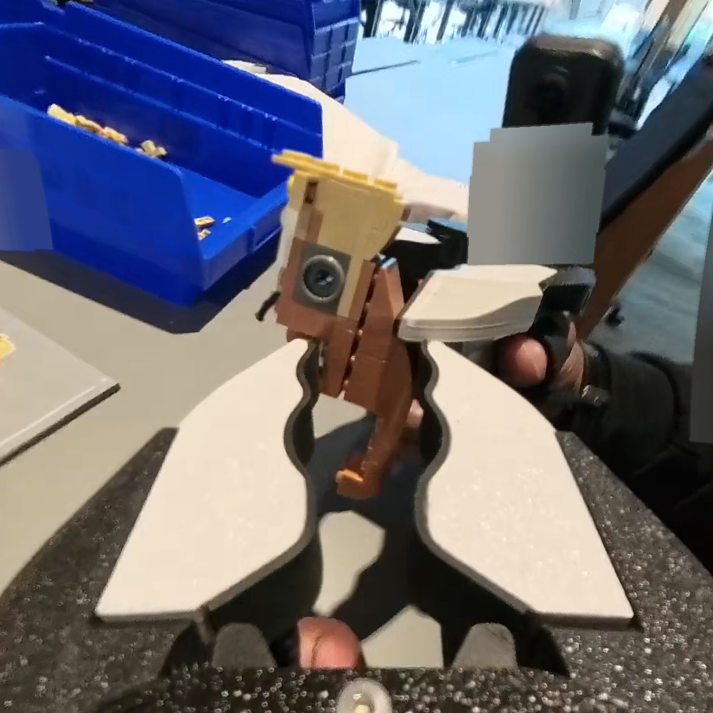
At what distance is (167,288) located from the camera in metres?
0.335

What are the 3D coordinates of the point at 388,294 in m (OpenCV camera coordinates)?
(0.009, -0.017, 0.132)

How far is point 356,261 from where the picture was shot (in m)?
0.130

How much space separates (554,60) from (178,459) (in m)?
0.212

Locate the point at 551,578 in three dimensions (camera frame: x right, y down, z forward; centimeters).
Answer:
(2.7, 3.1, 6.3)

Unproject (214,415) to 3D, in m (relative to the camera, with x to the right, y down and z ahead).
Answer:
(-0.029, 0.012, 0.096)

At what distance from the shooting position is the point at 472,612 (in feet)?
0.214

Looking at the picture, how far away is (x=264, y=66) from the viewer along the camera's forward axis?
617 millimetres

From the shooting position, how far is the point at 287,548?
69 millimetres

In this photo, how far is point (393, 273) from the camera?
0.448 ft

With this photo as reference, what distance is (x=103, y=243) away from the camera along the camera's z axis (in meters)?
0.326

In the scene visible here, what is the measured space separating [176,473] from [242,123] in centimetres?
44.1

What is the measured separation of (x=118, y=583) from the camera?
6.4 cm

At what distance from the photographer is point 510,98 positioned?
0.711ft

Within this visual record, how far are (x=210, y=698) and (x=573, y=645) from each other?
0.043m
